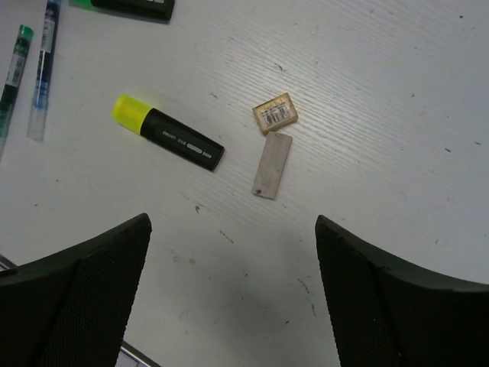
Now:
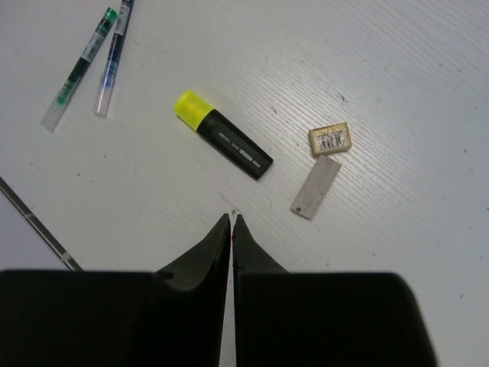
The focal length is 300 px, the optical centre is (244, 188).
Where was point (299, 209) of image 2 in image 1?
[259, 191]
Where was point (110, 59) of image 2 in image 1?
[39, 79]
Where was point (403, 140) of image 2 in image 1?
[349, 97]
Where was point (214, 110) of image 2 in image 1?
[153, 109]
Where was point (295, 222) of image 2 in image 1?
[260, 205]
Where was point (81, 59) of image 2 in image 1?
[6, 86]
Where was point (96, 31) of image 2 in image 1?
[14, 53]
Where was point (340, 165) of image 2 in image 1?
[291, 137]
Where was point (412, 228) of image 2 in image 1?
[376, 185]
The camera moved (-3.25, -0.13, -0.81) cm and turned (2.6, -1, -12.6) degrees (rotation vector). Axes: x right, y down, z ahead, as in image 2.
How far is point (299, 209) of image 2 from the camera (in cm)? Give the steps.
In image 1: (259, 191)
Lens distortion: small
Without the rotation = (259, 191) rotated by (-2.6, 1, 12.6) degrees = (262, 208)
Shift in x = 262 − 299 = -37 px
Pixels from centre = 262 − 244 = 18 px
Depth = (focal length × move right − pixels from centre × move ahead) / shift = (300 × (-3.25) − 18 × (-0.81)) / (-37) = (-975 − (-14.58)) / (-37) = -960.42 / (-37) = 26.0 cm
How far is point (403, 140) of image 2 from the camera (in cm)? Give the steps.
In image 1: (349, 97)
Lens distortion: small
Without the rotation = (349, 97) rotated by (-2.6, 1, 12.6) degrees = (370, 136)
Shift in x = 370 − 403 = -33 px
Pixels from centre = 370 − 244 = 126 px
Depth = (focal length × move right − pixels from centre × move ahead) / shift = (300 × (-3.25) − 126 × (-0.81)) / (-33) = (-975 − (-102.06)) / (-33) = -872.94 / (-33) = 26.5 cm
